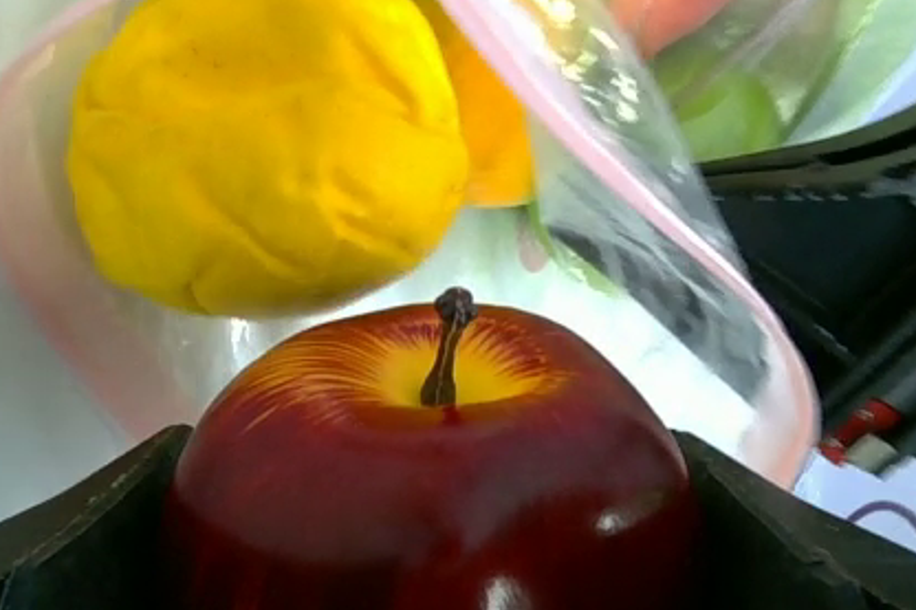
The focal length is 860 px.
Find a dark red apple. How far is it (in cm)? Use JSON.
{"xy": [430, 602], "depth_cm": 9.0}
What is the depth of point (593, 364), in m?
0.12
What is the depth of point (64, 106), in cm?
14.7
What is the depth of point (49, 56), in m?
0.14
